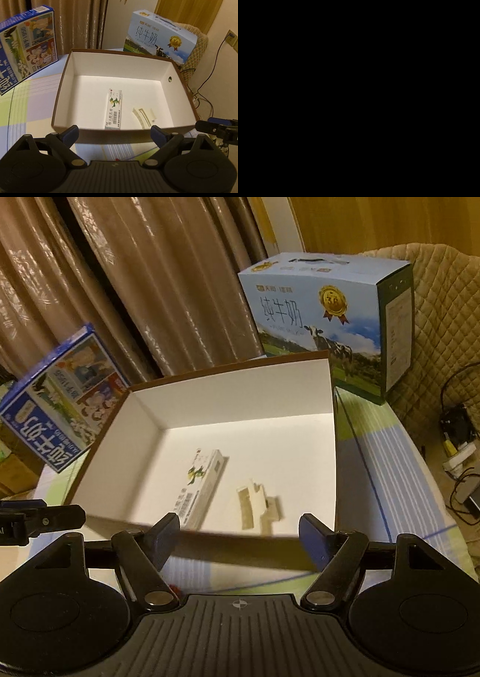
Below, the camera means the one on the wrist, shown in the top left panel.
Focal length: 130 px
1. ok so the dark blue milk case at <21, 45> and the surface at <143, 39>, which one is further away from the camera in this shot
That would be the surface at <143, 39>.
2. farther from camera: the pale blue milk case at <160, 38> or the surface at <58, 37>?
The surface at <58, 37> is the farther one.
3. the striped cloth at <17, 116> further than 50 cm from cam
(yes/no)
No
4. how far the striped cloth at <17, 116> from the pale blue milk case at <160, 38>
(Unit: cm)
Roughly 56.6 cm.
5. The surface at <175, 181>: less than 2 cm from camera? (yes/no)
No
